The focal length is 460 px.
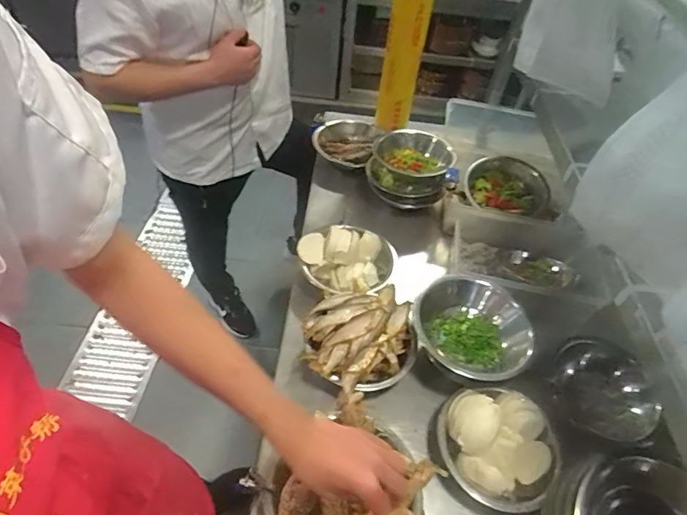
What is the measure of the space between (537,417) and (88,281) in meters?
0.67

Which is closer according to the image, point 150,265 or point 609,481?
point 150,265

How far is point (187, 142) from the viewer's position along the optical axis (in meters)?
1.16

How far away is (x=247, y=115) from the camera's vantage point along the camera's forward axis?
1197mm

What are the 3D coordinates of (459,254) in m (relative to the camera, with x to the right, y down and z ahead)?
(0.268, -0.006, 1.060)

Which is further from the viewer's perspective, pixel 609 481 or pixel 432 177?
pixel 432 177

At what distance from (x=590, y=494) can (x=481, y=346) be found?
0.28 metres

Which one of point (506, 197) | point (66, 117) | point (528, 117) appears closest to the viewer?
point (66, 117)

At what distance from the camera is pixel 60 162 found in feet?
1.03

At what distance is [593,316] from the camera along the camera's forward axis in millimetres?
914

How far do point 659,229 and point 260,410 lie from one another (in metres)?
0.52

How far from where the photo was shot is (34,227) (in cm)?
31.7

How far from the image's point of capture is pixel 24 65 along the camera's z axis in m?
0.28

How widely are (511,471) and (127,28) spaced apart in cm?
105.0

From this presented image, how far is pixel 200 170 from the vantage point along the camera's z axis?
1204mm

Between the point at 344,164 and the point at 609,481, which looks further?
the point at 344,164

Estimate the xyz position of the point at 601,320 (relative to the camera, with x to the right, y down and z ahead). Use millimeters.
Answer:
(513, 126, 910)

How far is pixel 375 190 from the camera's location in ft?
3.75

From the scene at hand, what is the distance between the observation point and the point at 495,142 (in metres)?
1.43

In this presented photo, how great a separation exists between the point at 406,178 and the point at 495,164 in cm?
25.8

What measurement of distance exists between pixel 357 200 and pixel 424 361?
0.51m

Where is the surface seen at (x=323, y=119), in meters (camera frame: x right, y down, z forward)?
(-0.058, -0.402, 1.334)

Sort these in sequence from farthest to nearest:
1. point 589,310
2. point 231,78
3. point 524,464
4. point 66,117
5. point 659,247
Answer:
point 231,78, point 589,310, point 524,464, point 659,247, point 66,117
